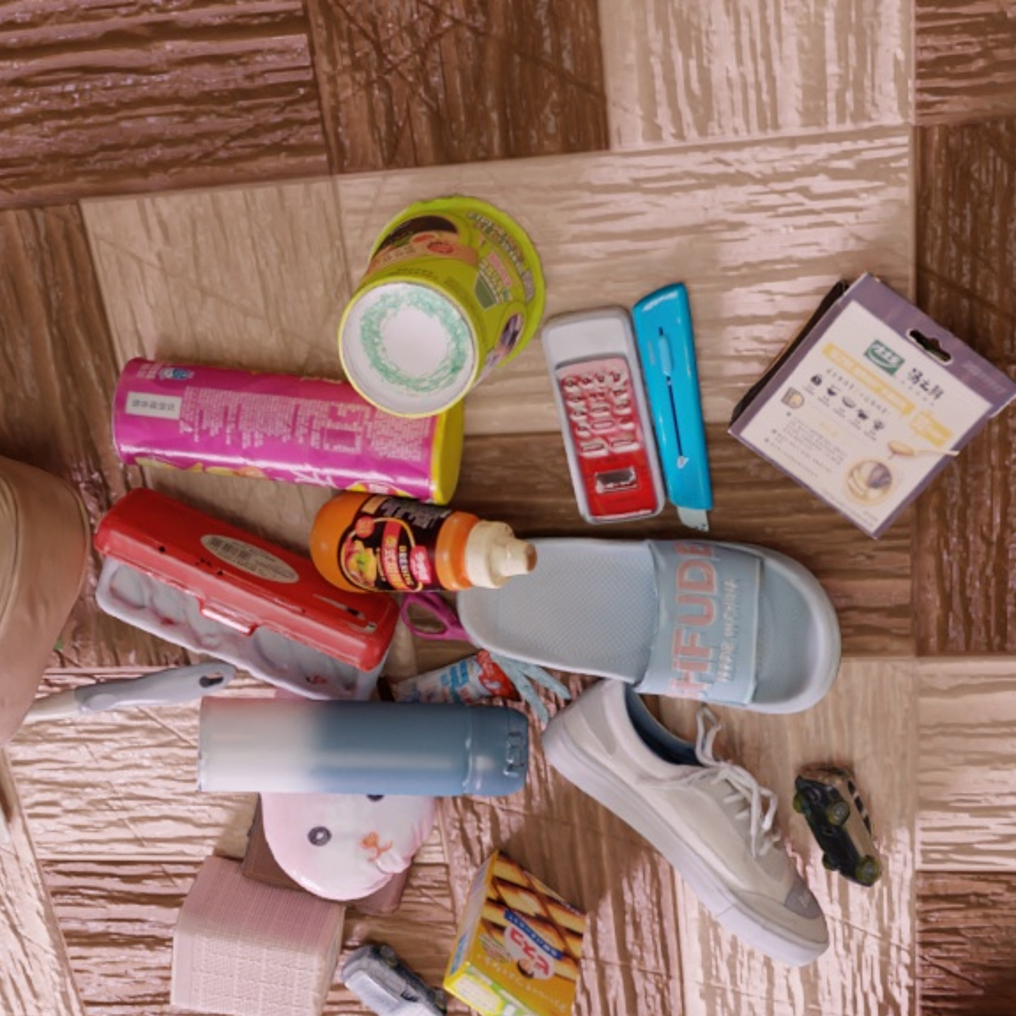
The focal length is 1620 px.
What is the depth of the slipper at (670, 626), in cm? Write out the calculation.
Opposite edges: (455, 595), (840, 656)
Physical span parallel to the image plane ~ 24.3 cm
Apparent span = sqrt((840 - 455)**2 + (656 - 595)**2) = 390 px
Distance = focal length * physical span / apparent span = 1620 * 24.3 / 390 = 100.9 cm
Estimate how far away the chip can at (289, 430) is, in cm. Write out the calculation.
Opposite edges: (113, 405), (462, 452)
Physical span parallel to the image plane ~ 22.0 cm
Apparent span = sqrt((462 - 113)**2 + (452 - 405)**2) = 352 px
Distance = focal length * physical span / apparent span = 1620 * 22.0 / 352 = 101.2 cm
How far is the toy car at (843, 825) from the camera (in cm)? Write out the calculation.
Opposite edges: (812, 764), (865, 887)
Physical span parallel to the image plane ~ 9.0 cm
Apparent span = sqrt((865 - 812)**2 + (887 - 764)**2) = 134 px
Distance = focal length * physical span / apparent span = 1620 * 9.0 / 134 = 108.8 cm
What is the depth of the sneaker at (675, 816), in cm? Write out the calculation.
Opposite edges: (565, 707), (826, 951)
Physical span parallel to the image plane ~ 23.8 cm
Apparent span = sqrt((826 - 565)**2 + (951 - 707)**2) = 357 px
Distance = focal length * physical span / apparent span = 1620 * 23.8 / 357 = 108.0 cm
